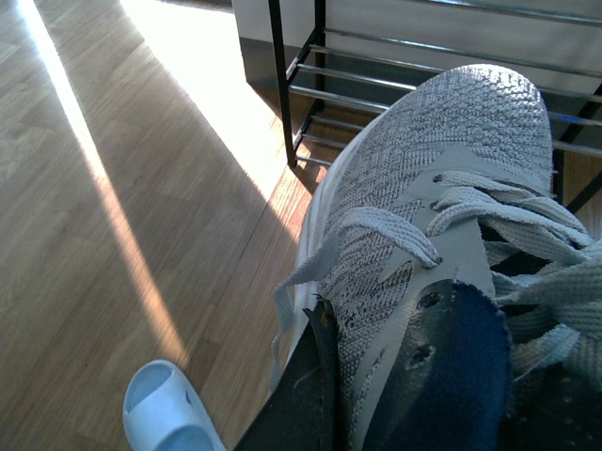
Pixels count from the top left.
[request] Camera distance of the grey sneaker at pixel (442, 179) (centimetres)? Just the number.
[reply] 9.9
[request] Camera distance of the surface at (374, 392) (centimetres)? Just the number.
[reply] 6.5
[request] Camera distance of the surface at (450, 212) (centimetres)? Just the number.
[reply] 8.5
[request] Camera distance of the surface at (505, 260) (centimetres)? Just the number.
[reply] 8.7
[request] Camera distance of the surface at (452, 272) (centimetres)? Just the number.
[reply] 7.3
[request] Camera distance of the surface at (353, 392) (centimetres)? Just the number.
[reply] 7.0
